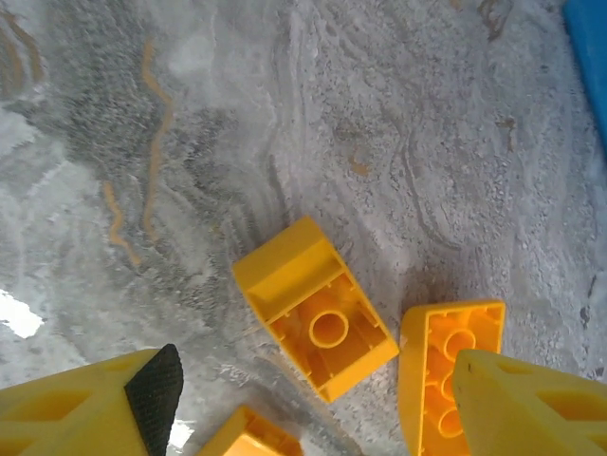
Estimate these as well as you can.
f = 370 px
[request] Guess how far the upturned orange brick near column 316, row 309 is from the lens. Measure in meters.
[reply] 0.120 m
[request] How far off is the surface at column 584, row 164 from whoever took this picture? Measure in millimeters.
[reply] 156 mm
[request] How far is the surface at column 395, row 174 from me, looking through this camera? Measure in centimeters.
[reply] 13.9 cm
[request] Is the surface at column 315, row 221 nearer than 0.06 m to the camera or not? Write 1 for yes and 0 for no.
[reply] 0
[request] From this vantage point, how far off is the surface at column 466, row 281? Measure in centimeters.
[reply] 15.4 cm
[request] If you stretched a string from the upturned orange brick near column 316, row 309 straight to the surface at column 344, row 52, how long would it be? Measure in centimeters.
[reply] 8.7 cm
